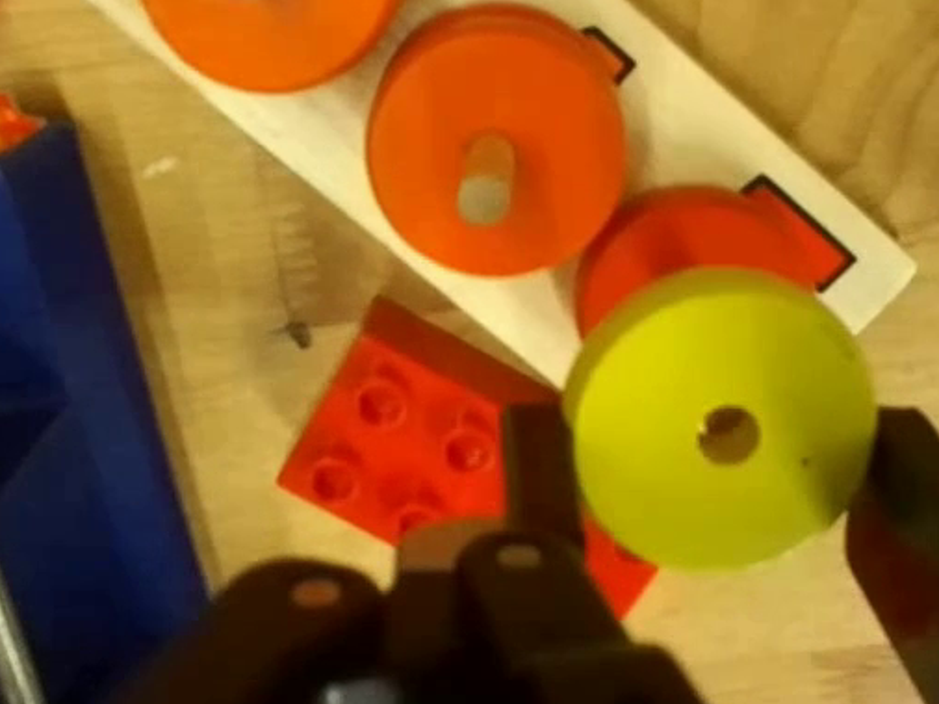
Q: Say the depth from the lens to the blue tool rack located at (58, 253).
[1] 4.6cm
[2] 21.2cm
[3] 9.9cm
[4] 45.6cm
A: [2] 21.2cm
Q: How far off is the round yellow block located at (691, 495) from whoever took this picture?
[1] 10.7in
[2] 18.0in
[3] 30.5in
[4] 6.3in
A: [4] 6.3in
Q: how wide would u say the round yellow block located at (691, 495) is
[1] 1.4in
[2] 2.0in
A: [1] 1.4in
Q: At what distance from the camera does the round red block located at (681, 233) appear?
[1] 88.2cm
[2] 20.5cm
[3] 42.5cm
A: [2] 20.5cm
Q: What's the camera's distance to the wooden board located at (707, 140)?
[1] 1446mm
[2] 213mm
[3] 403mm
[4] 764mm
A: [2] 213mm
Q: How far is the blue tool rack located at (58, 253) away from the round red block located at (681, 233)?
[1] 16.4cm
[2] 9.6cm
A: [2] 9.6cm
